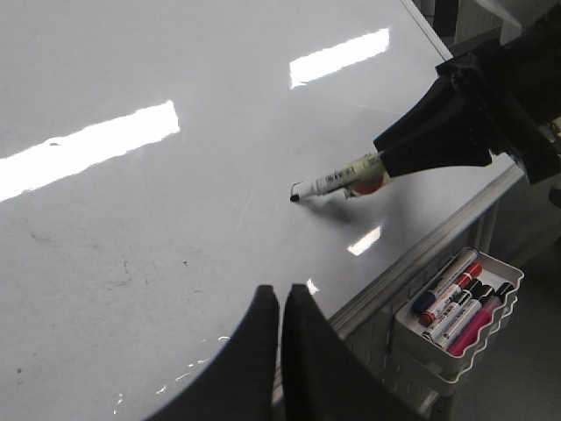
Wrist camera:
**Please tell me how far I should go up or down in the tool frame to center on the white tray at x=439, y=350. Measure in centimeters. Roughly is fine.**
Go 26 centimeters down.

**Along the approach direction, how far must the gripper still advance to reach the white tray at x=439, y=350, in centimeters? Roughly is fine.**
29 centimeters or so.

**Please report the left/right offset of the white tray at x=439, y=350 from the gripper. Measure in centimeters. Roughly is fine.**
18 centimeters right, approximately.

